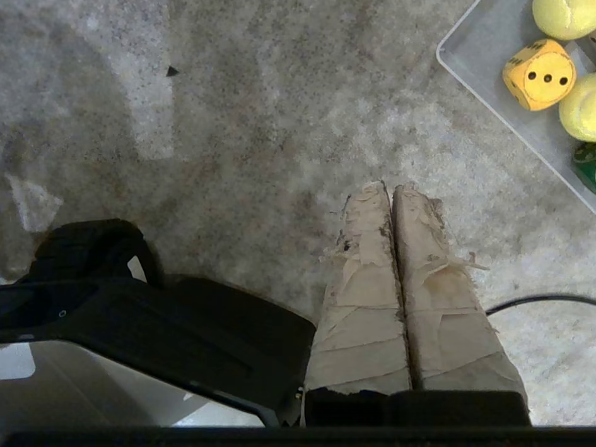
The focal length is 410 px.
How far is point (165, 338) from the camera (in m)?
0.30
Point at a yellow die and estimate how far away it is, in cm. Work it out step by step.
Position in the image: (539, 73)
Opposite edges: (521, 50), (559, 100)
Span in pixels = √((559 − 521)² + (100 − 50)²) = 63 px
Real span ≈ 5.9 cm
Distance = focal length × real span ÷ span in pixels = 410 × 5.9 ÷ 63 = 38.4 cm
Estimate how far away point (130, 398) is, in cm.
28.2
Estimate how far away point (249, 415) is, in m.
0.29
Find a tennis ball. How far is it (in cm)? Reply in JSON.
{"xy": [595, 110], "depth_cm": 37.3}
